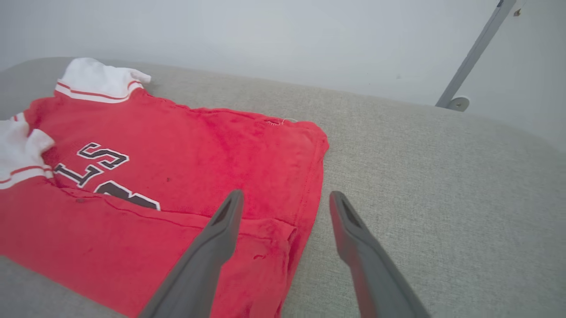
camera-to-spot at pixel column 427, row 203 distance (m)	0.221
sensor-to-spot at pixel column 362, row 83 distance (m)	0.482
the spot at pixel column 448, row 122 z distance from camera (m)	0.306
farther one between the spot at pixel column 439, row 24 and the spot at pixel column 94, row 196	spot at pixel column 439, row 24
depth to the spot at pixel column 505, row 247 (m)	0.198
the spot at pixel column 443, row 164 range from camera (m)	0.253
